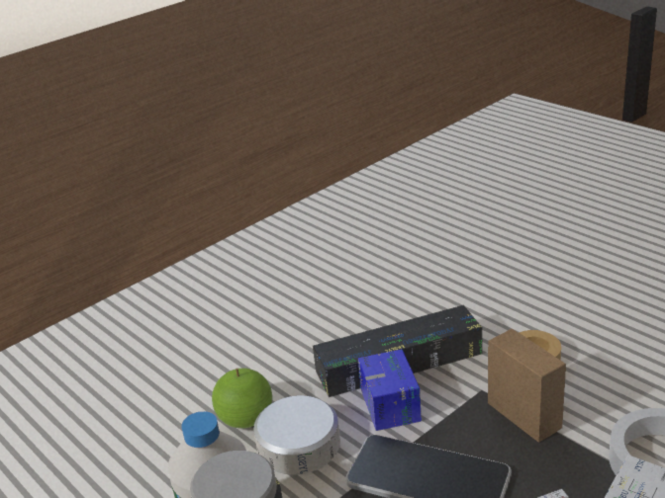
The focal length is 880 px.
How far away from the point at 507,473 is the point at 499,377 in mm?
102

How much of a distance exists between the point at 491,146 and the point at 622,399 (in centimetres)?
63.9

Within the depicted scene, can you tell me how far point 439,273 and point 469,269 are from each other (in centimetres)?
3.9

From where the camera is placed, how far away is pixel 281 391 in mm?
972

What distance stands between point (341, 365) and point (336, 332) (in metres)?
0.12

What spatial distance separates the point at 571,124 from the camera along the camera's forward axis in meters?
1.51

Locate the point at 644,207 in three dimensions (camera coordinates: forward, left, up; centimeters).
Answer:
(124.6, -44.3, 6.0)

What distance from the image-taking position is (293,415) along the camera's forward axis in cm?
88.5

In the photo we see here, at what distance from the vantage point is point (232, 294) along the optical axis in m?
1.15

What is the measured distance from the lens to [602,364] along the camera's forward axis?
3.163ft

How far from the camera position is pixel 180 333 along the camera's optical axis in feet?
3.56

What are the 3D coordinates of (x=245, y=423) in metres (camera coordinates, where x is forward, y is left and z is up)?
(0.903, 0.089, -0.180)

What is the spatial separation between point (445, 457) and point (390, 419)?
7.7cm

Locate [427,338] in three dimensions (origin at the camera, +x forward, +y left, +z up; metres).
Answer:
(0.968, -0.105, -0.099)

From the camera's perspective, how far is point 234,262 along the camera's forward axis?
1.22 meters

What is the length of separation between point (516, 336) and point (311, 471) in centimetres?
24.4

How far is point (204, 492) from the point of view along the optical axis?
2.189ft

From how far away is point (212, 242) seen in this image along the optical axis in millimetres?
2935
